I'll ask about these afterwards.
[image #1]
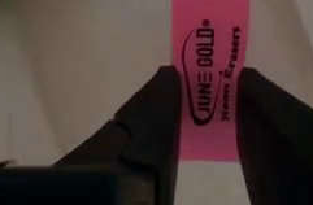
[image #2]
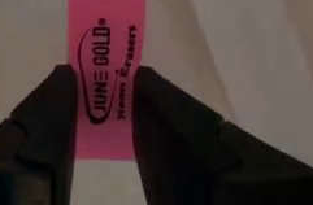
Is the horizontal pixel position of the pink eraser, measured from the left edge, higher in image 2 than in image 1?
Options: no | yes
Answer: no
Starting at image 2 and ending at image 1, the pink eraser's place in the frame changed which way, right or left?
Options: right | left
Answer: right
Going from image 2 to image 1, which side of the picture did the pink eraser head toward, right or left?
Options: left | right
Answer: right
